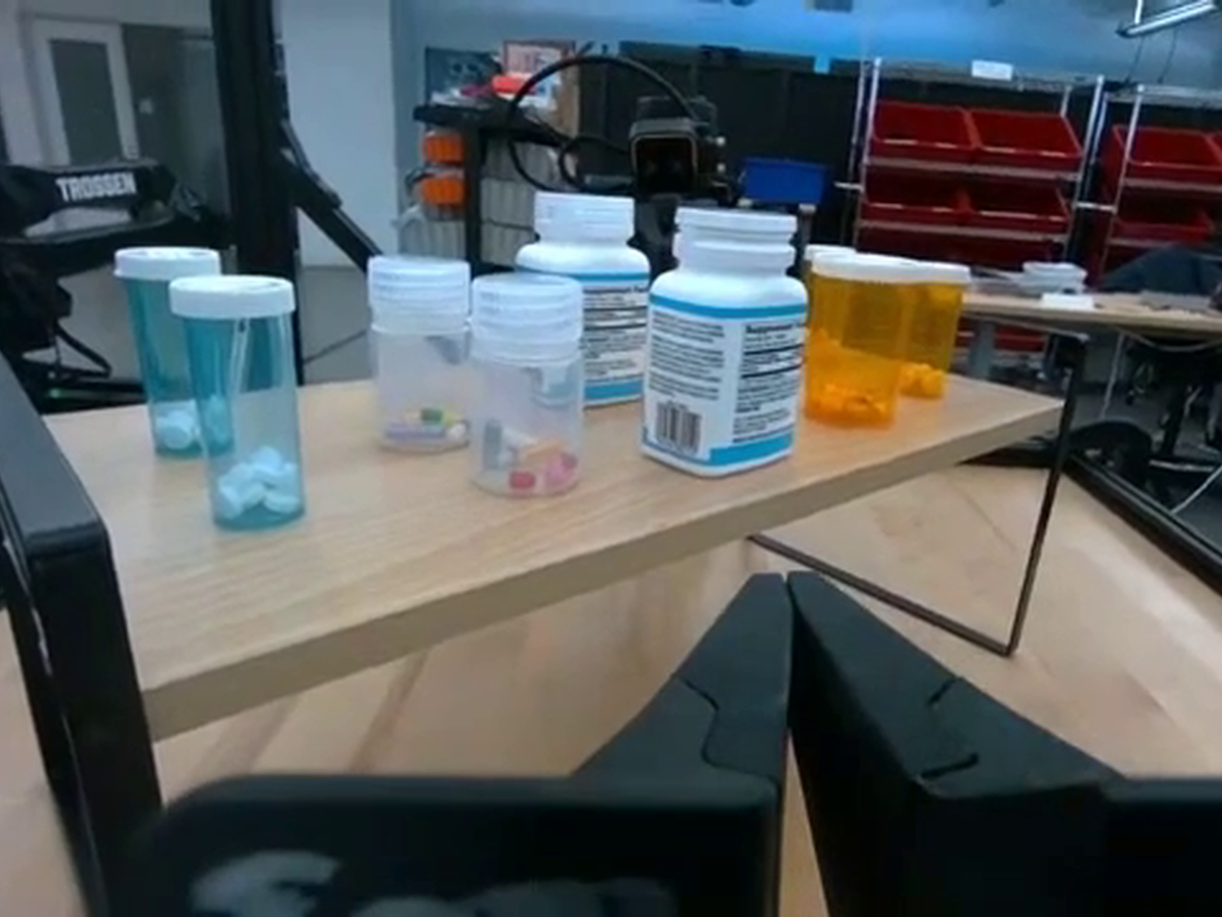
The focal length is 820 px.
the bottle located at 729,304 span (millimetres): 81
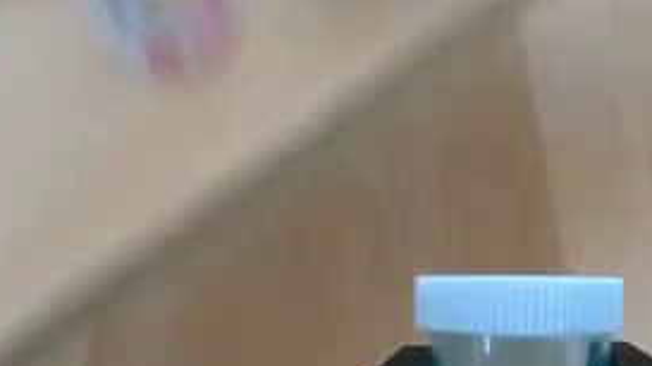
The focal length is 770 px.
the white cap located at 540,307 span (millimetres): 25
